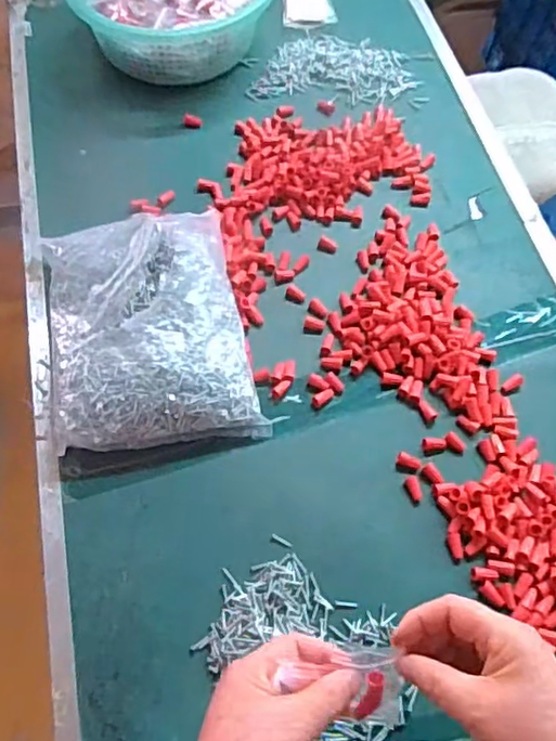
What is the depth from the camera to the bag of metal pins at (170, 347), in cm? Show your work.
Edges: (147, 213), (147, 450)
Physical size across the line of sight ≈ 24.1 cm
Apparent size = 450 − 213 = 237 px
Focal length ≈ 650 px
Distance = focal length × physical size / apparent size = 650 × 24.1 / 237 = 66.1 cm
